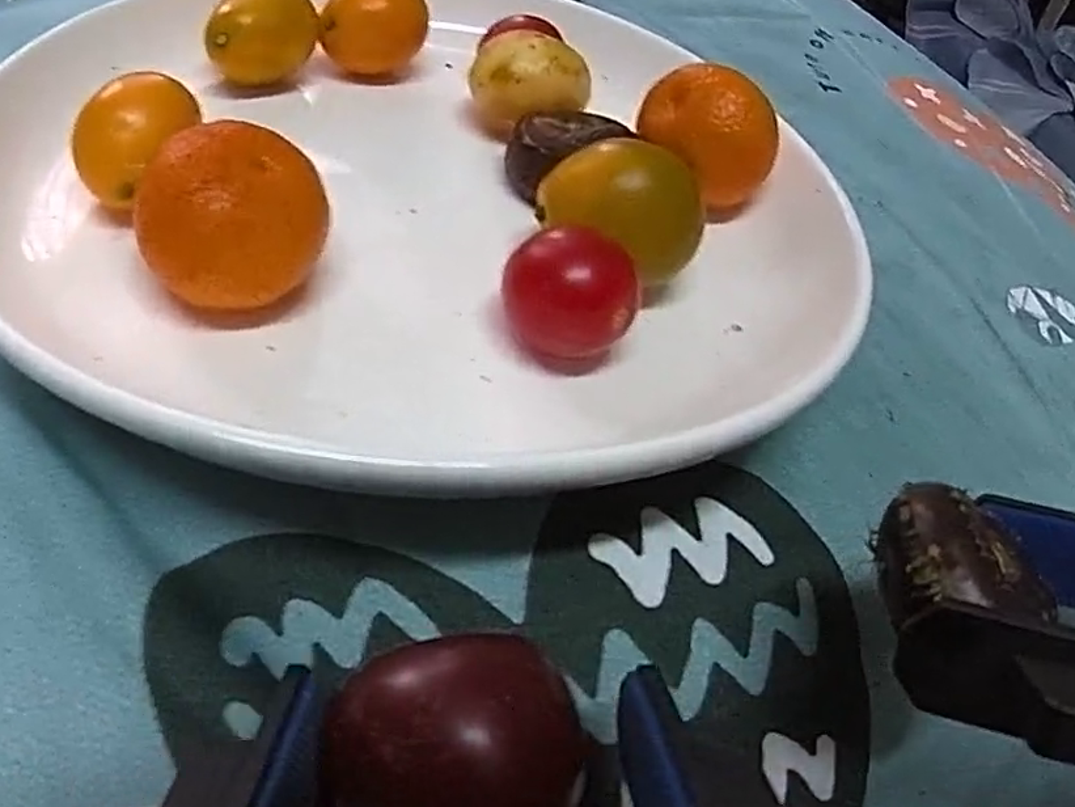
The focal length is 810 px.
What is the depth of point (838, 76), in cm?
36.0
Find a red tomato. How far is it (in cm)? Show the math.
Pixel: (574, 294)
Endpoints: (502, 294), (639, 294)
Span in pixels = 639 − 502 = 137 px
Physical span ≈ 3.0 cm
Depth = focal length × physical span ÷ span in pixels = 810 × 3.0 ÷ 137 = 17.7 cm
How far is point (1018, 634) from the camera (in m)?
0.093
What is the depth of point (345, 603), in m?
0.146
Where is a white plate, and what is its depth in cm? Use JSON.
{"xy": [392, 376], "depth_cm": 17.2}
